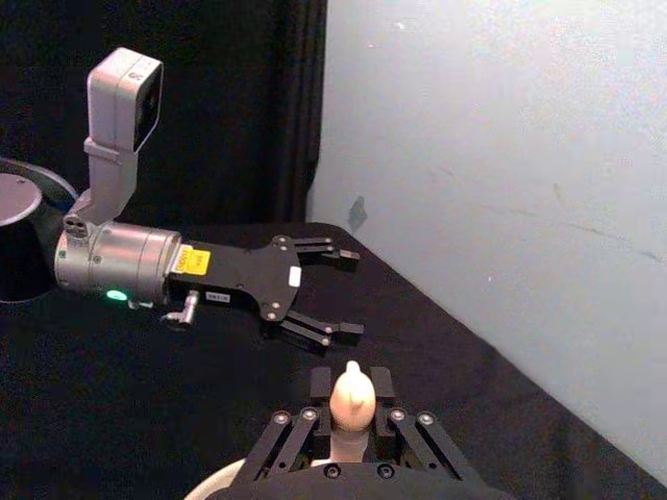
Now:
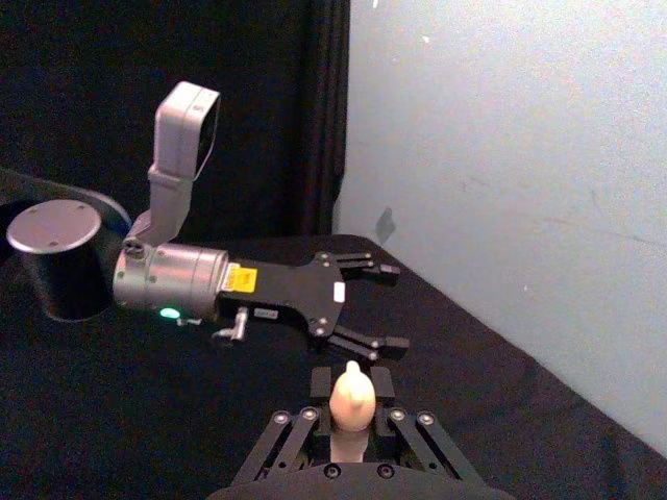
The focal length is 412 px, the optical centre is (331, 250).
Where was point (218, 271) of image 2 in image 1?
[167, 252]
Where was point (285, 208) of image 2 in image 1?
[257, 195]
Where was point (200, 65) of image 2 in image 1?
[170, 43]
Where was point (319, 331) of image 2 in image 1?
[271, 316]
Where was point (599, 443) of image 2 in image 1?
[551, 431]
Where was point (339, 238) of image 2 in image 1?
[310, 225]
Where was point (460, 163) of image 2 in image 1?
[430, 152]
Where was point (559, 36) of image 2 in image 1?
[528, 27]
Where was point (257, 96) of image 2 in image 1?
[230, 78]
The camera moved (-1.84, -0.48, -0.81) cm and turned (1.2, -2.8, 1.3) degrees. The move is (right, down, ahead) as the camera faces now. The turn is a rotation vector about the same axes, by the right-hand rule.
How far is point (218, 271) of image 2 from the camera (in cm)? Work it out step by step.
Match in image 1: (167, 252)
Lens distortion: small
With the camera's turn undone = (167, 252) rotated by (-1.2, 2.8, -1.3) degrees = (190, 264)
Disparity in x = 190 - 218 = -28 px
Pixels from centre = 190 - 331 = -141 px
Depth = (focal length · move right - pixels from centre · move ahead) / disparity = (412 · (-1.84) - (-141) · (-0.81)) / (-28) = (-758.08 - 114.21) / (-28) = -872.29 / (-28) = 31.2 cm
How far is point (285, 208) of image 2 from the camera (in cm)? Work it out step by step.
Match in image 1: (257, 195)
Lens distortion: small
With the camera's turn undone = (257, 195) rotated by (-1.2, 2.8, -1.3) degrees = (277, 206)
Disparity in x = 277 - 285 = -8 px, too small to triangulate
Depth by eye ≈ 98.8 cm
